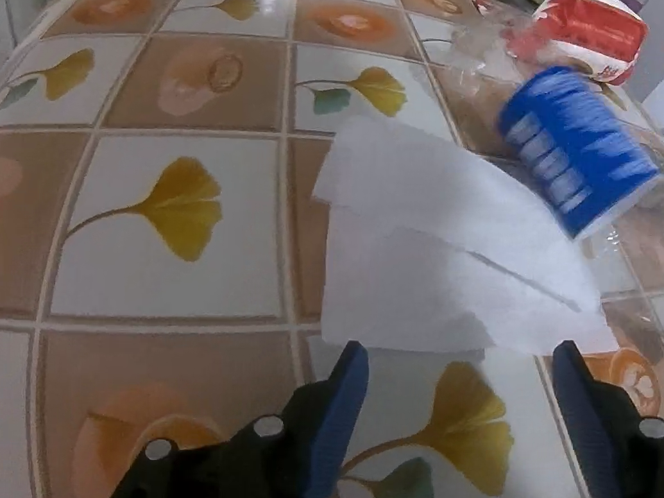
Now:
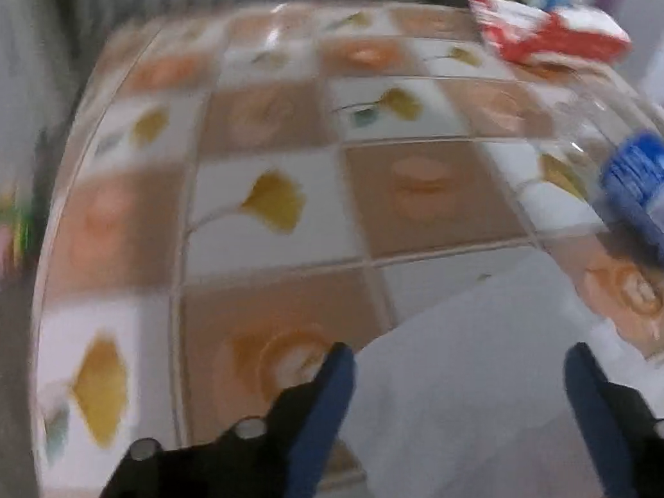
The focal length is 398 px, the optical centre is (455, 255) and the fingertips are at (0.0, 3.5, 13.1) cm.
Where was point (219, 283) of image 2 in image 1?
[91, 323]
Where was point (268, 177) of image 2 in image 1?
[183, 166]
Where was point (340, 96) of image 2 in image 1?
[305, 67]
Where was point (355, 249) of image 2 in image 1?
[277, 301]
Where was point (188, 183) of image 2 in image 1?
[84, 159]
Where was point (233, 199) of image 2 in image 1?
[132, 194]
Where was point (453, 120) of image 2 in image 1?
[437, 122]
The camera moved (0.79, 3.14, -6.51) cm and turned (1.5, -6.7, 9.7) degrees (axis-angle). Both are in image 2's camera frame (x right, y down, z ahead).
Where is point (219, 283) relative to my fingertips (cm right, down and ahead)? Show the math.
Match in image 1: (91, 323)
Lens distortion: too large to triangulate
Depth by eye ≈ 16.5 cm
Right of the camera ≈ -11.2 cm
Down from the camera ≈ 1.3 cm
From the fingertips = (right, down, depth) - fingertips = (-11.2, 1.3, 16.5) - (0.0, 3.5, 13.1) = (-11.2, -2.2, 3.4) cm
Between the fingers? no
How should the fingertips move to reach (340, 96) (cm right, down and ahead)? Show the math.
Match in image 1: (305, 67)
Lens distortion: too large to triangulate
Depth by eye ≈ 28.5 cm
Right of the camera ≈ -9.0 cm
Down from the camera ≈ -12.4 cm
From the fingertips = (right, down, depth) - fingertips = (-9.0, -12.4, 28.5) - (0.0, 3.5, 13.1) = (-9.0, -15.9, 15.4) cm
Between the fingers? no
